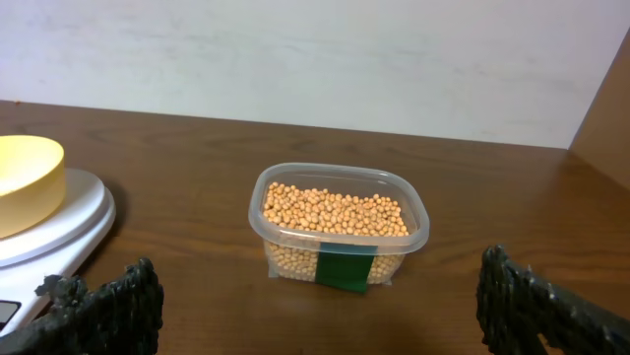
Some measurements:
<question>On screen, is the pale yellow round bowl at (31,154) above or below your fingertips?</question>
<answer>The pale yellow round bowl at (31,154) appears above the fingertips in the photo.</answer>
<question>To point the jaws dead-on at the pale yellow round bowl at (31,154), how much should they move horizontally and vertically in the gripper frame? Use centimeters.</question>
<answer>The gripper should go 27.7 centimeters left and 3.9 centimeters down.</answer>
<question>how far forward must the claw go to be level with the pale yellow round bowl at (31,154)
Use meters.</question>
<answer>The pale yellow round bowl at (31,154): 0.218 meters.</answer>
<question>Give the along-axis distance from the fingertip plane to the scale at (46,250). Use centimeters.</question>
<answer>14.0 centimeters from the fingertips.</answer>
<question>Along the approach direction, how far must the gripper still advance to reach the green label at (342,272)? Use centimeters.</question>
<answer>About 14.9 centimeters, forward only.</answer>
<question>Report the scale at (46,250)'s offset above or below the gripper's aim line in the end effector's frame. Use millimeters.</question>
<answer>The gripper's vertical error to the scale at (46,250), expressed in its own frame, is 95 millimeters down.</answer>
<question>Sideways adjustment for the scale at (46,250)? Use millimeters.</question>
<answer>About 222 millimeters left, I think.</answer>
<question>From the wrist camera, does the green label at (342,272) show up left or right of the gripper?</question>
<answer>From what I can see, right.</answer>
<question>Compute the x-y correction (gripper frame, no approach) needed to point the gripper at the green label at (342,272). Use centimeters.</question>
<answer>The in-plane displacement from the gripper axis to the green label at (342,272) amounts to 2.6 centimeters right and 12.3 centimeters down.</answer>
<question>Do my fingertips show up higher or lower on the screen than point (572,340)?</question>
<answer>In the shot, the fingertips appear higher than point (572,340).</answer>
